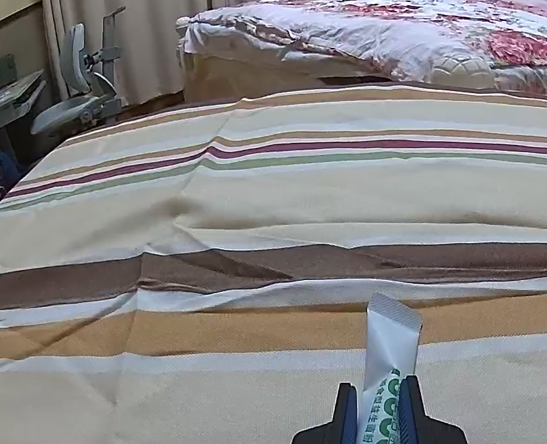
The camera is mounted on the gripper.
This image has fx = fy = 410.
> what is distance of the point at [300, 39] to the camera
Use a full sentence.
The point at [300, 39] is at a depth of 32.1 inches.
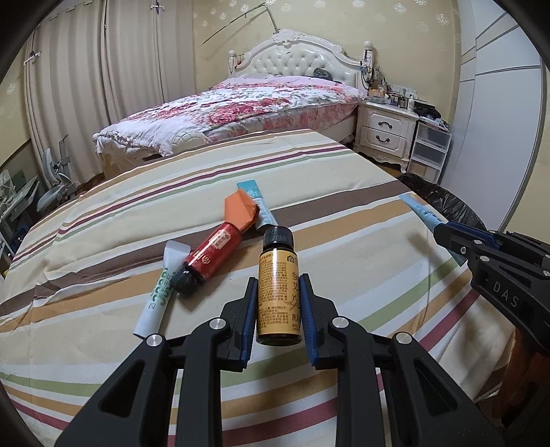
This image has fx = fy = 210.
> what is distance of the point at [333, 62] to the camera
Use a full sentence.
The point at [333, 62] is at a depth of 62.8 inches.
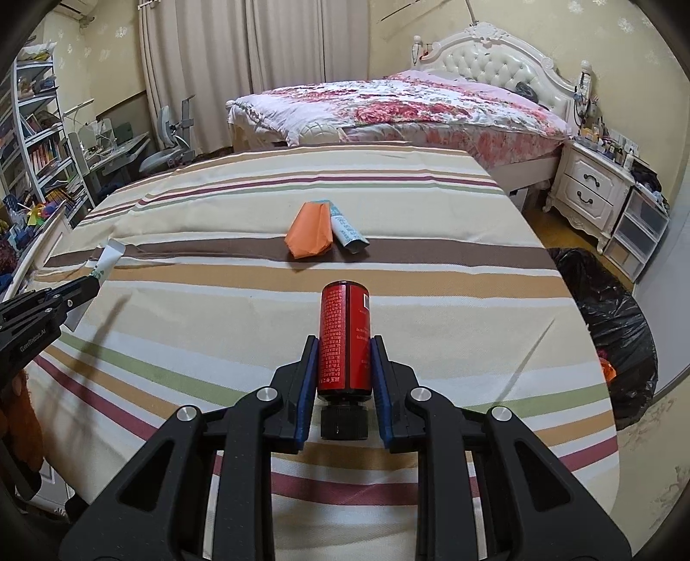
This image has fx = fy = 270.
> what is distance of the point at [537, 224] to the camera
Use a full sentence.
The point at [537, 224] is at a depth of 51.4 inches.
